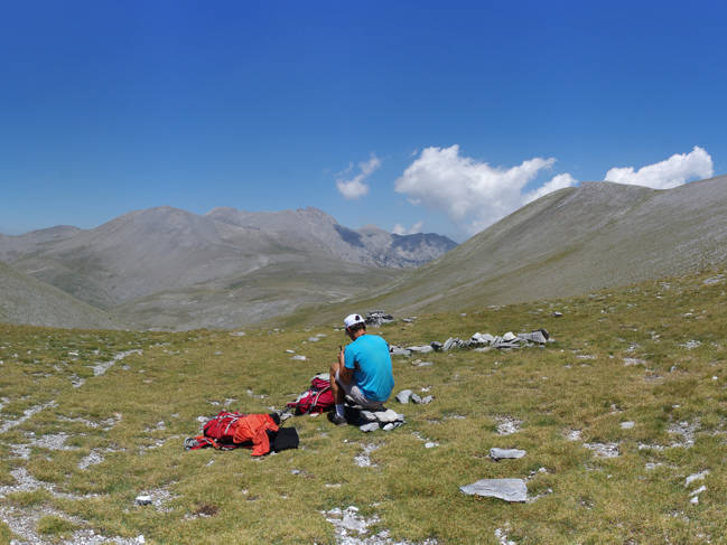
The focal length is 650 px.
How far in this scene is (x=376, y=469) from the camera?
1596cm

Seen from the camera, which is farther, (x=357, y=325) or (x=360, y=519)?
(x=357, y=325)

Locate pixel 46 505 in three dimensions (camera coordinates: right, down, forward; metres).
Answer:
(-7.21, 5.26, 13.77)

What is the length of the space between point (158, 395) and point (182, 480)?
480 inches

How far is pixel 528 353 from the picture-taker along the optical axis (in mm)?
31519

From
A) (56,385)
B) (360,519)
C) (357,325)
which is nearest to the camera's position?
(360,519)

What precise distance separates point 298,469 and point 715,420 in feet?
35.5

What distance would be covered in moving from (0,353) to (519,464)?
30389mm

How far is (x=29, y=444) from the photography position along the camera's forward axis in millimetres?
18932

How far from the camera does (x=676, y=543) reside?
11.4 metres

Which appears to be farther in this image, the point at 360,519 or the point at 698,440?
the point at 698,440

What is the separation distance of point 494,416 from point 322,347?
62.0 feet

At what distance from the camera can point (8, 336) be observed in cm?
4039

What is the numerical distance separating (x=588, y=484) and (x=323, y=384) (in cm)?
1067

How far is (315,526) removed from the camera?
41.1 ft

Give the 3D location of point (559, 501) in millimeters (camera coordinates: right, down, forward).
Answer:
(3618, 4437, 13303)

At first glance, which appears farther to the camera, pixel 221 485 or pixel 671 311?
pixel 671 311

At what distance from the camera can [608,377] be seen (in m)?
25.1

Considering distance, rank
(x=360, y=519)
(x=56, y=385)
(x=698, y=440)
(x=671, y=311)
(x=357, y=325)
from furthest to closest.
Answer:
(x=671, y=311), (x=56, y=385), (x=357, y=325), (x=698, y=440), (x=360, y=519)

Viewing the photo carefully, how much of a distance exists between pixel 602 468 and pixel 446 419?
6154 mm

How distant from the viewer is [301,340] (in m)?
41.8

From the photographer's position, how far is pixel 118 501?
14.1 metres

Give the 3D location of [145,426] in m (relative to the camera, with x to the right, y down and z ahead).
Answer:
(-7.69, 5.36, 21.65)
